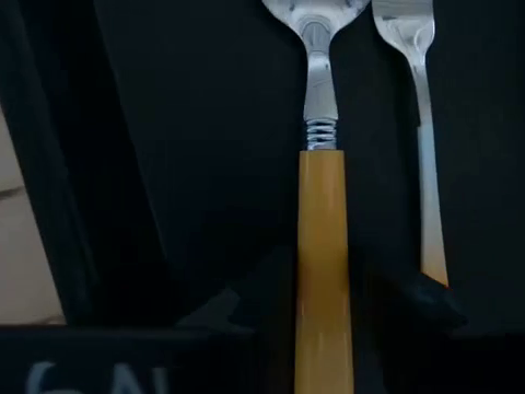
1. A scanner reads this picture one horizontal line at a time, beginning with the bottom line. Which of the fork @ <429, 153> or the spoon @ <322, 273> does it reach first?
The spoon
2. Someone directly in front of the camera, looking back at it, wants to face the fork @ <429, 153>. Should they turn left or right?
Left
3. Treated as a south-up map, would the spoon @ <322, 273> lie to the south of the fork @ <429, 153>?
No
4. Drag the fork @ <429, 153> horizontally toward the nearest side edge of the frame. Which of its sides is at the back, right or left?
Left
